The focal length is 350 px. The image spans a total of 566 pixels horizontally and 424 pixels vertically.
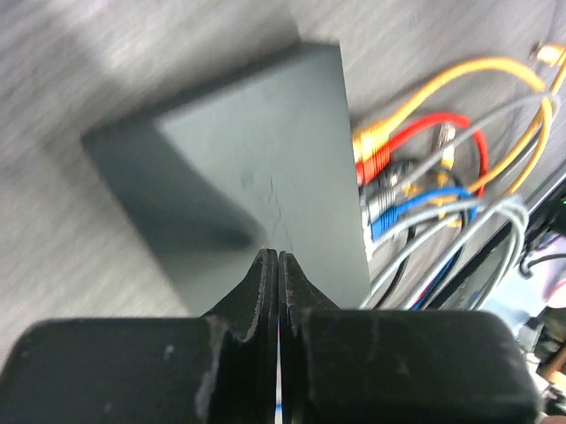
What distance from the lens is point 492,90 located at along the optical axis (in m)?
0.26

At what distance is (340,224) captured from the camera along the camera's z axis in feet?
0.59

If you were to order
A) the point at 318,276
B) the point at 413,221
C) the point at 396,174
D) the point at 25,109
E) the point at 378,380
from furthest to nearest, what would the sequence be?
the point at 413,221
the point at 396,174
the point at 318,276
the point at 25,109
the point at 378,380

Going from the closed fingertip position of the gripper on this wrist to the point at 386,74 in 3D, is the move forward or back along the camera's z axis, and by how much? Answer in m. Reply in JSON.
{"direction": "forward", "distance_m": 0.044}

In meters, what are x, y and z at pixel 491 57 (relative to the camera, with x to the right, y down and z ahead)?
(0.146, -0.110, 0.242)

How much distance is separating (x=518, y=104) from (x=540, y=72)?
0.186 ft

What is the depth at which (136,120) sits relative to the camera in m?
0.12

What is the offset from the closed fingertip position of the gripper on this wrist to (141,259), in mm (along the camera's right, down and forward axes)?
(-62, 3, 11)

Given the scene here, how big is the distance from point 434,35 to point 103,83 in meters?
0.18

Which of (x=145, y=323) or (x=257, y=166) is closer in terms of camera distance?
(x=145, y=323)

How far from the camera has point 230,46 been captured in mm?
138

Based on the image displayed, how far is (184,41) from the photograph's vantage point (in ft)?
0.42

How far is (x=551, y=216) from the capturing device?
47.7 centimetres

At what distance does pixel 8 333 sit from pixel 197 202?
0.331ft

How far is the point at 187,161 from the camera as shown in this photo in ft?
0.37

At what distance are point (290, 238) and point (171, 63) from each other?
0.287ft

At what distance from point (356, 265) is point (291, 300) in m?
0.12

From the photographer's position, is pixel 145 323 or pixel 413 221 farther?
pixel 413 221

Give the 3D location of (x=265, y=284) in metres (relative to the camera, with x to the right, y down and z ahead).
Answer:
(-0.005, 0.021, 0.104)

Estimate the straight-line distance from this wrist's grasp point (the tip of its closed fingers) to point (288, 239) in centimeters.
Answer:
1.3

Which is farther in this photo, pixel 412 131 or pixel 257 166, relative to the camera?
pixel 412 131

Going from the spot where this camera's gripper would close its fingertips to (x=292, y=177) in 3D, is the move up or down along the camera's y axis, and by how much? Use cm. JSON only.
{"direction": "up", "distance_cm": 3.4}

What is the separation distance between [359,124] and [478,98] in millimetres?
124

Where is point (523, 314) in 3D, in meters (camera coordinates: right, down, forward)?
(0.520, 0.217, 0.744)

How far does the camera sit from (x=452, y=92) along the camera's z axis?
0.24m

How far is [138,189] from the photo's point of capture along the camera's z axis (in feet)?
0.36

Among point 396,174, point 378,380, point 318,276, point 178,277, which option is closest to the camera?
point 378,380
